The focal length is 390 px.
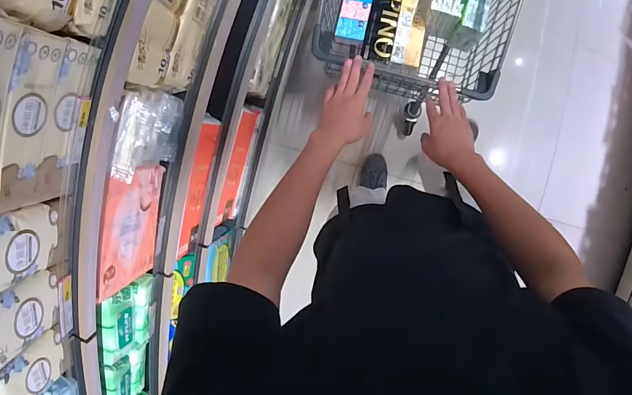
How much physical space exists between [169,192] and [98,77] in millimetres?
396

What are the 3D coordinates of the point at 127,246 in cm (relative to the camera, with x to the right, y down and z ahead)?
(-39.1, 10.3, 72.4)

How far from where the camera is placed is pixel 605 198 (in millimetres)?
1316

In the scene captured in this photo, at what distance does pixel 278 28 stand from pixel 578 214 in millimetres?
1418

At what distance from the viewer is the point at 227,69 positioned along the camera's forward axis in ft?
3.268

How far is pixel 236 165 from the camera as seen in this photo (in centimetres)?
121.8

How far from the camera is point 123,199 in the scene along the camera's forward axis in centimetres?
67.3

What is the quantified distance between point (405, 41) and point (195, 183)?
63.9cm

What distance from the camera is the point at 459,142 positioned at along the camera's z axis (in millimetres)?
570

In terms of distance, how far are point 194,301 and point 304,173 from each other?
9.77 inches

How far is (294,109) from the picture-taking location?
142.5cm

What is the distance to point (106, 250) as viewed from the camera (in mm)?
647

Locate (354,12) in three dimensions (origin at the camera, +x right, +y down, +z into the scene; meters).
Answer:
(0.085, -0.454, 0.869)

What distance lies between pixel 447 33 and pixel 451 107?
33.9 centimetres

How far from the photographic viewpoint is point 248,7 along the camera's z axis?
3.175 ft

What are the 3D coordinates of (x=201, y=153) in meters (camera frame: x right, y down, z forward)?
(-0.296, -0.109, 0.956)

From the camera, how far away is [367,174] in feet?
4.595
